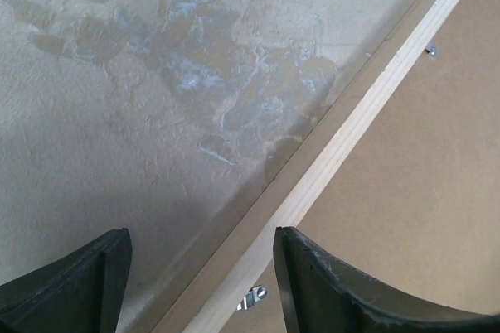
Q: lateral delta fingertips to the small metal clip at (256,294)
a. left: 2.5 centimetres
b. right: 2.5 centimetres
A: b. right: 2.5 centimetres
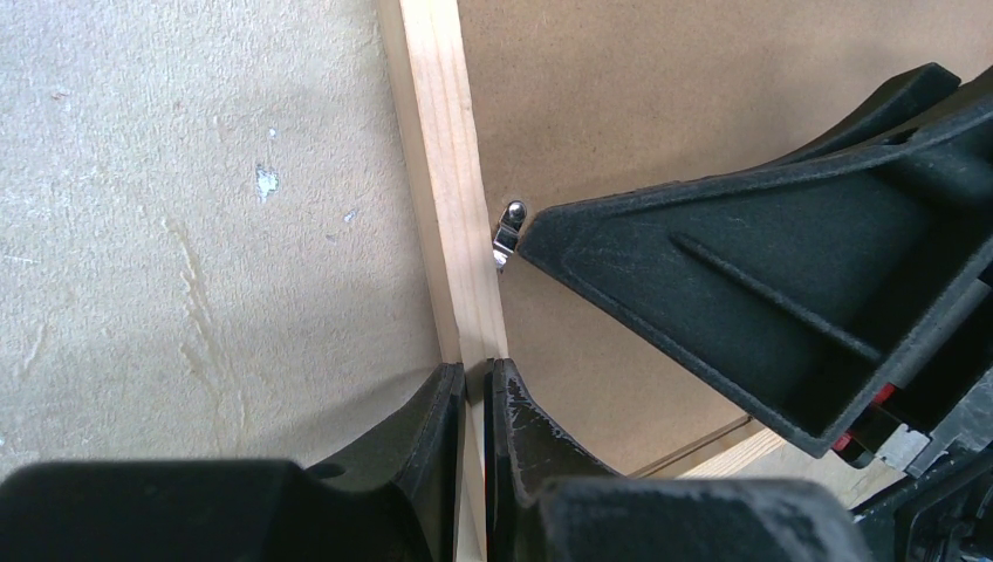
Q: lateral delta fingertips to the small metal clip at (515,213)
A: right: 1.1 centimetres
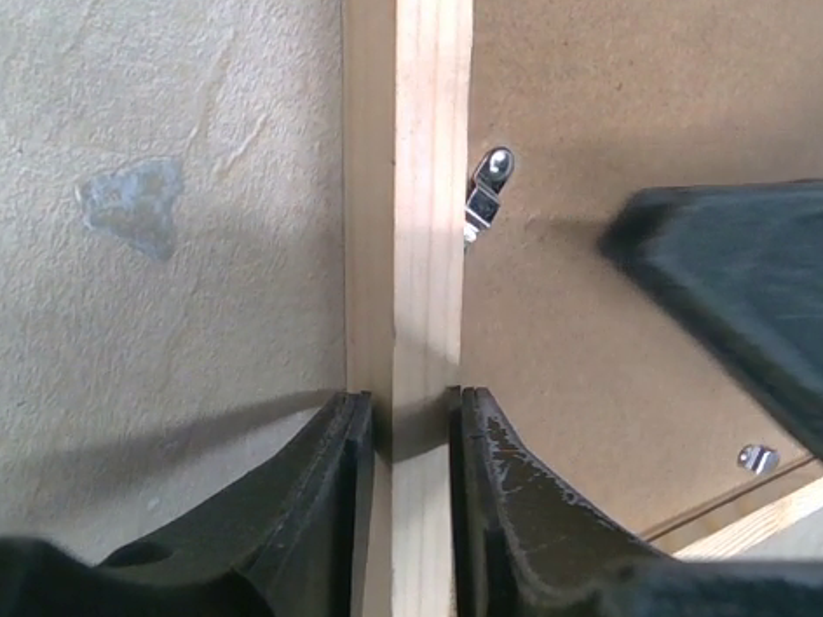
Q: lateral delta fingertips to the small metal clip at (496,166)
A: right: 1.6 centimetres
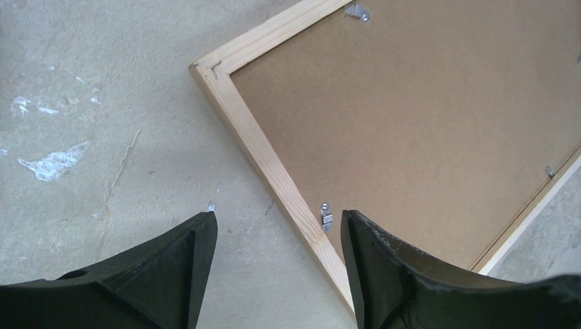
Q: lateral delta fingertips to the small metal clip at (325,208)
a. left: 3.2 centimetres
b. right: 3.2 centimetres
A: b. right: 3.2 centimetres
